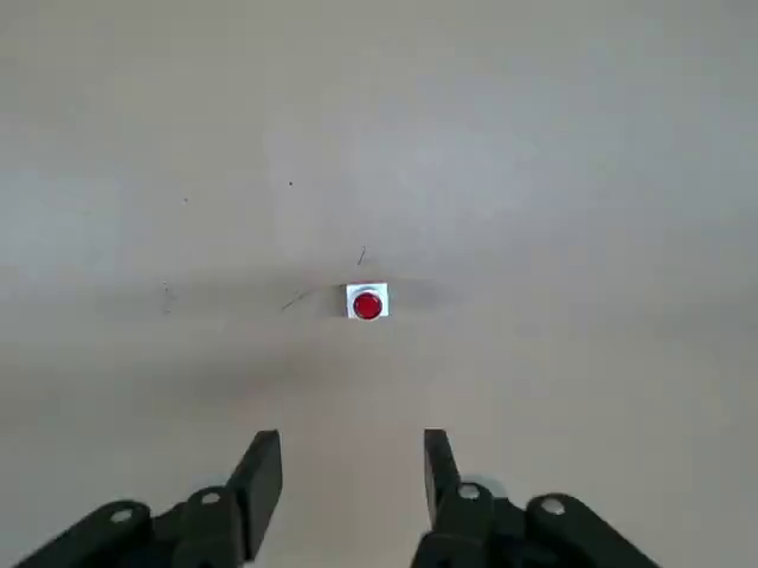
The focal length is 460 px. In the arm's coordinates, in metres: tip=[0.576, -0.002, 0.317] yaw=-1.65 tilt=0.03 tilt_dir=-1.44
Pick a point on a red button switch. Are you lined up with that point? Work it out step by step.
Red button switch: at (367, 304)
Going straight down, the gripper lands at: (364, 318)
Gap right in the picture ~ 0.003 m
Gap up in the picture ~ 0.012 m
Picture right, in the arm's axes = (cos(yaw), sin(yaw)) = (cos(-1.65), sin(-1.65)) = (-0.079, -0.997)
Picture up, in the arm's axes = (-sin(yaw), cos(yaw)) = (0.997, -0.079)
Move = gap right * picture right + gap up * picture up = 0.003 * (-0.079, -0.997) + 0.012 * (0.997, -0.079) = (0.012, -0.004) m
Goal = tip + move = (0.576, -0.002) + (0.012, -0.004) = (0.588, -0.006) m
Length of the move = sqrt(0.012**2 + (-0.004)**2) = 0.013 m
Lined up (within 0.02 m)? 0.013 < 0.02, so yes
